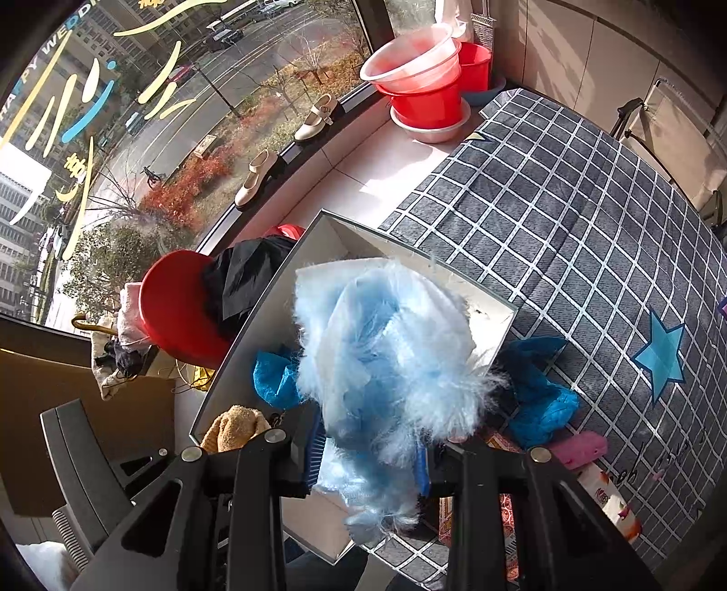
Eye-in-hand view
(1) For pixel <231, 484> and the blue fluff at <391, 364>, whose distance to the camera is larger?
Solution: the blue fluff at <391, 364>
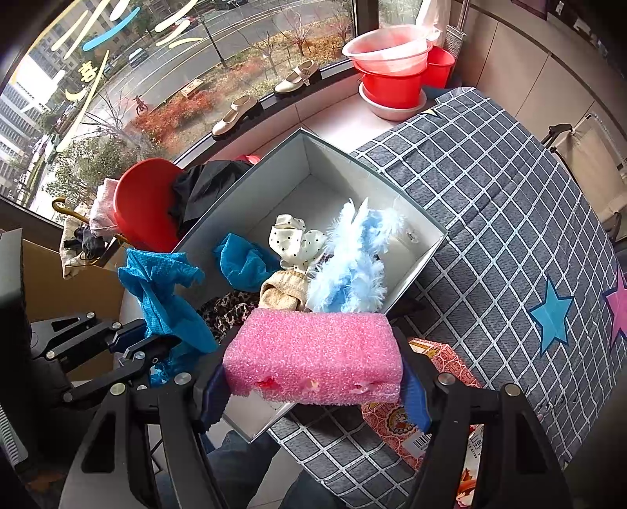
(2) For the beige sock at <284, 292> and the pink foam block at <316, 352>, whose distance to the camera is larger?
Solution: the beige sock
